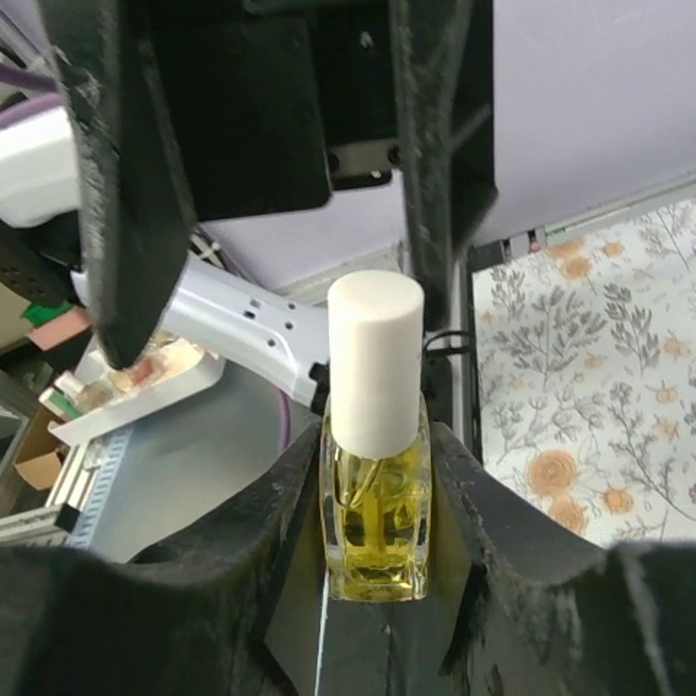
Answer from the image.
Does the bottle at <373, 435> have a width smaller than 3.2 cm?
yes

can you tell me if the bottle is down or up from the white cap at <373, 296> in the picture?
down

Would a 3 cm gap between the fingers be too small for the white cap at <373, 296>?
no

